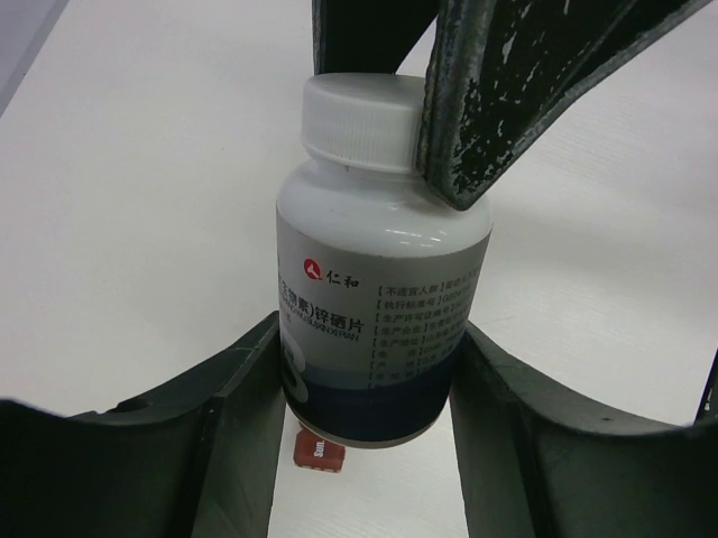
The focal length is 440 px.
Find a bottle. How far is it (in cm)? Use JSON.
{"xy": [379, 260], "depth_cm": 8.3}
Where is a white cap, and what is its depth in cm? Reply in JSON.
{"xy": [360, 117], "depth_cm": 7.6}
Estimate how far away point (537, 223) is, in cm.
38.6
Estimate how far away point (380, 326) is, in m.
0.092
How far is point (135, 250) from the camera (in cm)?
40.8
